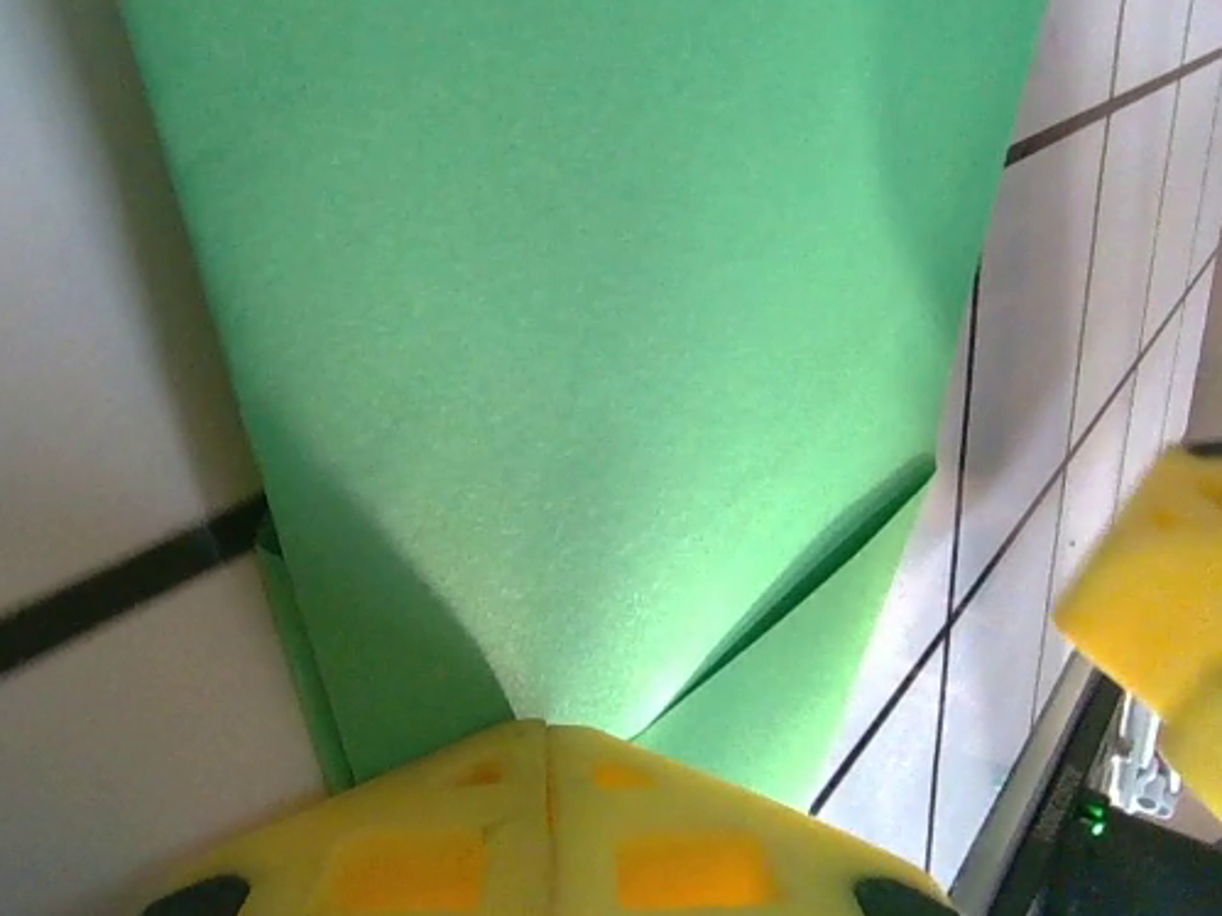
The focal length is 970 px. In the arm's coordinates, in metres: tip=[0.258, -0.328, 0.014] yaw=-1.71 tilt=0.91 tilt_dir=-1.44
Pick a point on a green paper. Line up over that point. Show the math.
Green paper: at (584, 140)
Where the gripper would land: (507, 761)
Error right in the image ≈ 0.006 m
Error up in the image ≈ 0.059 m
Image right, in the arm's axes = (cos(yaw), sin(yaw)) = (cos(-1.71), sin(-1.71)) = (-0.139, -0.990)
Image up, in the arm's axes = (-sin(yaw), cos(yaw)) = (0.990, -0.139)
Move = error right × image right + error up × image up = 0.006 × (-0.139, -0.990) + 0.059 × (0.990, -0.139) = (0.058, -0.014) m
Goal = tip + move = (0.258, -0.328) + (0.058, -0.014) = (0.316, -0.342) m
Length of the move = √(0.058² + (-0.014)²) = 0.060 m
Lined up before the move (within 0.02 m)? 0.060 ≥ 0.02, so no
